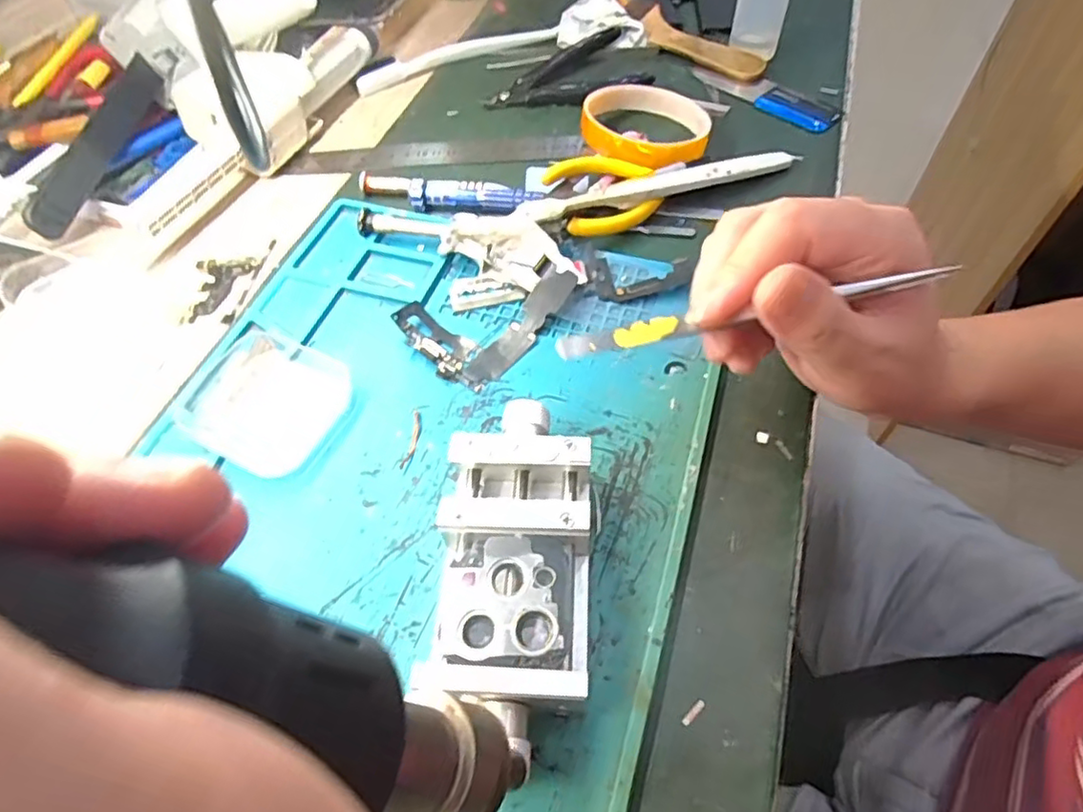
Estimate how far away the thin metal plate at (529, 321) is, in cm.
31.9
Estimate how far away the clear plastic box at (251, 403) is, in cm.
29.8
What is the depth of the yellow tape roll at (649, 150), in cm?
40.9
